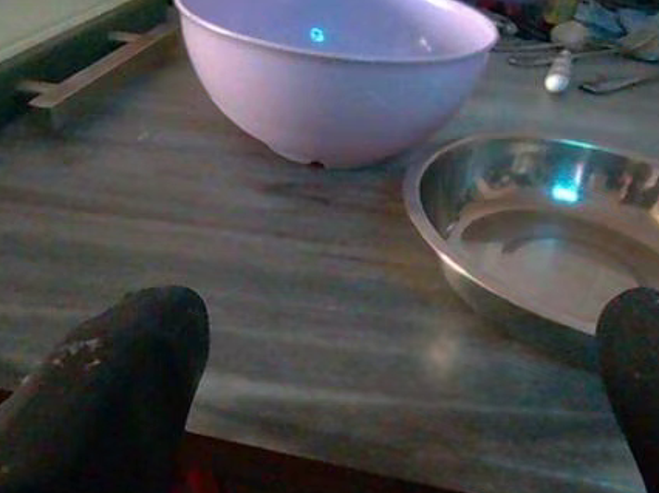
Operator: Compute the depth of pixel (240, 215) in camera coordinates. Measure in cm.
Robot: 25.0 centimetres.
Operator: Out of pixel (611, 373) and pixel (566, 104), which is closer in?
Robot: Pixel (611, 373).
Operator: Could you estimate how far pixel (254, 170) is from the camera in cm?
Robot: 28.0 centimetres.
